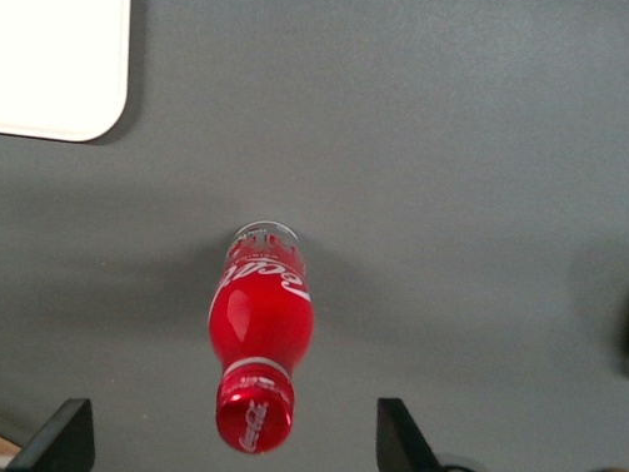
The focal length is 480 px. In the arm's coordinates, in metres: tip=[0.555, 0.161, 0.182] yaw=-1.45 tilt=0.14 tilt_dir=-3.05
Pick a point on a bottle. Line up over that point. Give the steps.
Bottle: pixel (260, 311)
Where the gripper would land: (232, 384)
Gap right in the picture ≈ 0.010 m
Gap up in the picture ≈ 0.008 m
Picture right, in the arm's axes = (cos(yaw), sin(yaw)) = (cos(-1.45), sin(-1.45)) = (0.121, -0.993)
Picture up, in the arm's axes = (-sin(yaw), cos(yaw)) = (0.993, 0.121)
Move = gap right * picture right + gap up * picture up = 0.010 * (0.121, -0.993) + 0.008 * (0.993, 0.121) = (0.009, -0.009) m
Target = tip + move = (0.555, 0.161) + (0.009, -0.009) = (0.564, 0.152) m
Distance to move = sqrt(0.009^2 + (-0.009)^2) = 0.013 m
Already lined up (within 0.02 m)? 0.013 < 0.02, so yes
